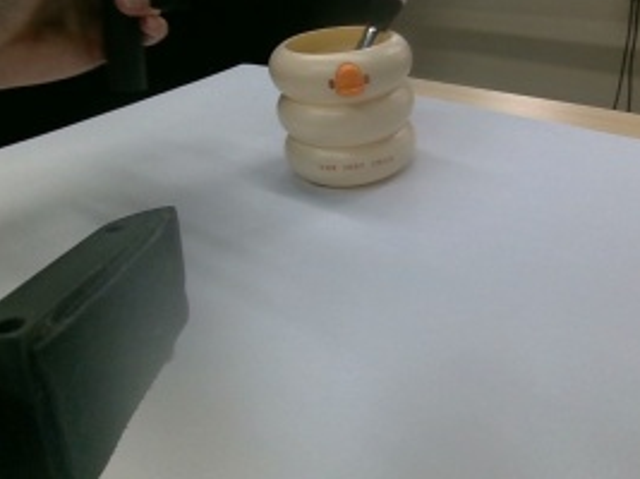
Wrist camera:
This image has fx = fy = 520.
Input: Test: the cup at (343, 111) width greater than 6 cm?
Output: Yes.
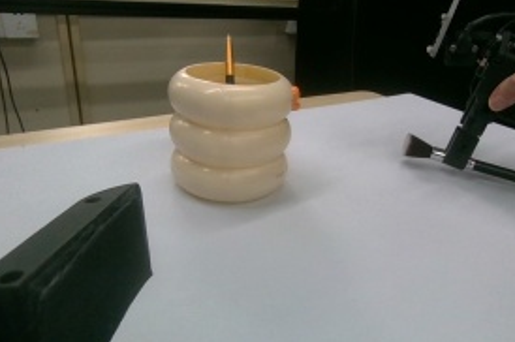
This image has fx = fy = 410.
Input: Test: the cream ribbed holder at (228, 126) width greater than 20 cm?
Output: No.
